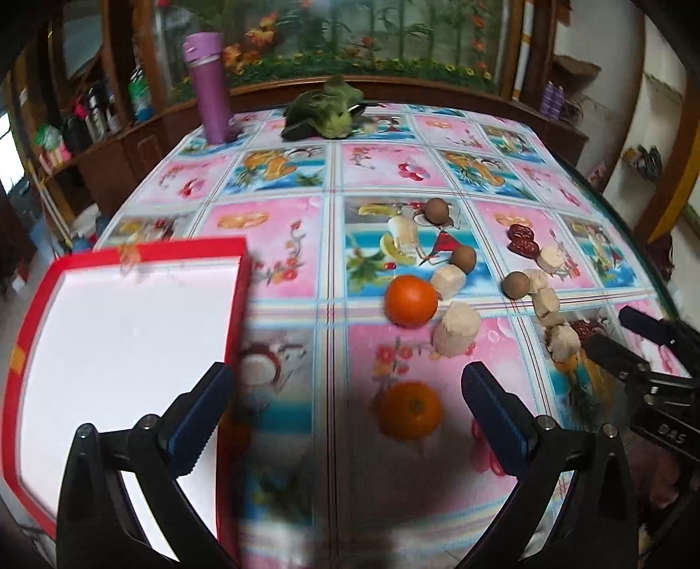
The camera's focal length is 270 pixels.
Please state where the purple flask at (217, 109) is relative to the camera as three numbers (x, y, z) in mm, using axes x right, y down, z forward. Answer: (-214, -295, 334)
